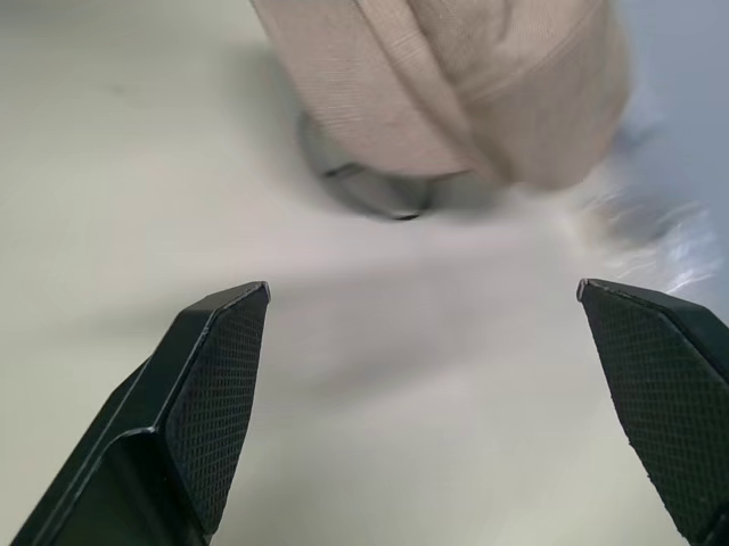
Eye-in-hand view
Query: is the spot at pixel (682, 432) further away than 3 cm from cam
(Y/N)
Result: Y
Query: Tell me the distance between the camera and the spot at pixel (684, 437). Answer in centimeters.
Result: Maybe 6.9 cm.
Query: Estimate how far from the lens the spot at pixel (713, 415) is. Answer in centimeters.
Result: Roughly 6.3 cm from the viewpoint.
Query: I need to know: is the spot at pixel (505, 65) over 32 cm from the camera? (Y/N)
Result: N
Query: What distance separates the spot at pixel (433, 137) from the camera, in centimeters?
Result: 25.7 cm.
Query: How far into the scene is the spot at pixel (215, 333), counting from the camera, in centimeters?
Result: I'd say 7.3 cm.
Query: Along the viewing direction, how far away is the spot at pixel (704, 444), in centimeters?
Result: It's roughly 6.5 cm from the lens.
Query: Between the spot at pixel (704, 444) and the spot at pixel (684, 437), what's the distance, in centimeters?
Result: Estimated: 0.4 cm.
